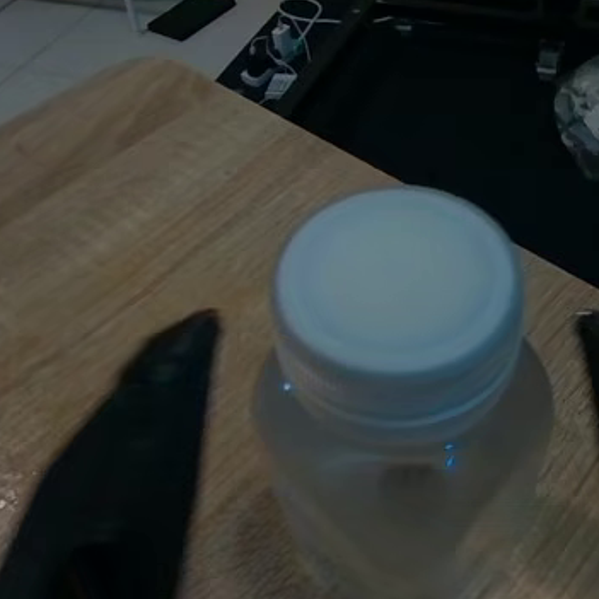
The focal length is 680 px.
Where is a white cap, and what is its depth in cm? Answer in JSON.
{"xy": [398, 284], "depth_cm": 9.5}
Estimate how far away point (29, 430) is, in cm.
23.1
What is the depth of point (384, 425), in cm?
9.2
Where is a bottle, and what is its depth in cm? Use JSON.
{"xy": [401, 412], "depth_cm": 8.9}
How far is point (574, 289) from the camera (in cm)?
25.0
